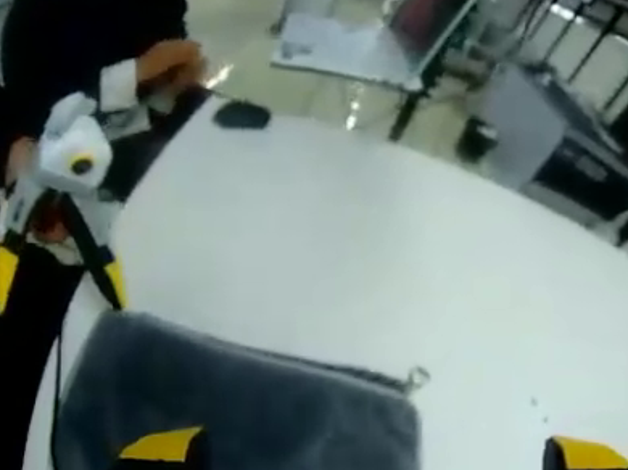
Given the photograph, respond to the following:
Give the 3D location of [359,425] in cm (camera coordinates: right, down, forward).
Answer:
(3.7, 17.1, 27.0)

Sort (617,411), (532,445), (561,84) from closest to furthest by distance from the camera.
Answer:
(532,445) → (617,411) → (561,84)

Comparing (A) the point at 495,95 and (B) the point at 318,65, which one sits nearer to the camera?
(B) the point at 318,65

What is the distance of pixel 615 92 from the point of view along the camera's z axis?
260.7 centimetres

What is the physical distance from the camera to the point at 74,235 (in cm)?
28.2

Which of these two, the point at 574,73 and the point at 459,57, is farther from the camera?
the point at 574,73

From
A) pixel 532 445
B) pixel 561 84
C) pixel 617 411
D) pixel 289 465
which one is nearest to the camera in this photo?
pixel 289 465

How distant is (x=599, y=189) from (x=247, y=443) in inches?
100.98

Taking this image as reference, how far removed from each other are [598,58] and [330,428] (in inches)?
203.80

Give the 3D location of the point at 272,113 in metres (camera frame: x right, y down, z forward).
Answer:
(-0.082, -0.231, 0.616)

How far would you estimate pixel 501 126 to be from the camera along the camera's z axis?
2.202 meters

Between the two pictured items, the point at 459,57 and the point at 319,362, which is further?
the point at 459,57

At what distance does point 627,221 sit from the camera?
1.816m

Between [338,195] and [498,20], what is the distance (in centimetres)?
534.3

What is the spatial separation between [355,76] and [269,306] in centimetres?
40.6

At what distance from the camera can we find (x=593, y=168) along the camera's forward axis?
1.649 m

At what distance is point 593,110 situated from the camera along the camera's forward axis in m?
2.062

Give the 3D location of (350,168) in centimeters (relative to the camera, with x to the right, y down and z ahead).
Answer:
(5.8, -11.1, 55.6)

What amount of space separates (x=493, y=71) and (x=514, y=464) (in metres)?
2.977

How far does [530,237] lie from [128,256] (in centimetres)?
67.7

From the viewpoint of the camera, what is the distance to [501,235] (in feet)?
1.790

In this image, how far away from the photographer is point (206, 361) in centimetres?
28.4

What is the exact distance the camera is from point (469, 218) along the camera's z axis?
1.808ft
